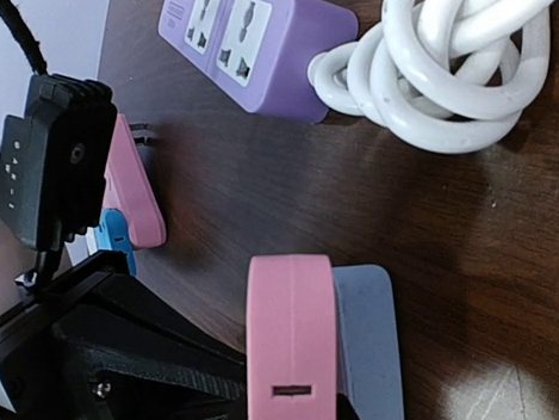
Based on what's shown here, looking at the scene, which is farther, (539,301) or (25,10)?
(25,10)

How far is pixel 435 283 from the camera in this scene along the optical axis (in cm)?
11.7

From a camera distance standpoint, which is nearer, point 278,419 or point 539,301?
point 278,419

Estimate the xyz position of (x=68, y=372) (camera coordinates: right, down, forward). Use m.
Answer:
(-0.072, 0.056, 0.118)

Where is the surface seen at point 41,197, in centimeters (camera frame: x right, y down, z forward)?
(-7.0, -0.3, 10.5)

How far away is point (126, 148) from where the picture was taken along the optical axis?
0.325 metres

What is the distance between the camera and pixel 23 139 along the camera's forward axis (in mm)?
100

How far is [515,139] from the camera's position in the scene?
9.5cm

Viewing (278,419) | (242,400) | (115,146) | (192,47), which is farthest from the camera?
(115,146)

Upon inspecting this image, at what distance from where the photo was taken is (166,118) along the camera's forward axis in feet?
1.027

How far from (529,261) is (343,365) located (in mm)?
59

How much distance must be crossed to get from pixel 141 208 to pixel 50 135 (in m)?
0.209

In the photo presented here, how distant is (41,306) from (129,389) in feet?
0.146

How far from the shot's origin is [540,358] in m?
0.088

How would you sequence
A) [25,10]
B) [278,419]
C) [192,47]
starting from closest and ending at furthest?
[278,419] → [192,47] → [25,10]

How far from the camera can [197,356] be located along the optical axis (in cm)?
12.5

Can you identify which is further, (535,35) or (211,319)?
(211,319)

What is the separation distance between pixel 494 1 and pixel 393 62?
0.087 ft

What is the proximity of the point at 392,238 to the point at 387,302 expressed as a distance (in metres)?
0.022

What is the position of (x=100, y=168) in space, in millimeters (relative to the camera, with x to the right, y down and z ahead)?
(-61, -14, 128)

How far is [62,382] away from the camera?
0.120 m

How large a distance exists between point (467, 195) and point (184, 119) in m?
0.221

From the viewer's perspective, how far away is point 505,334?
0.097 m
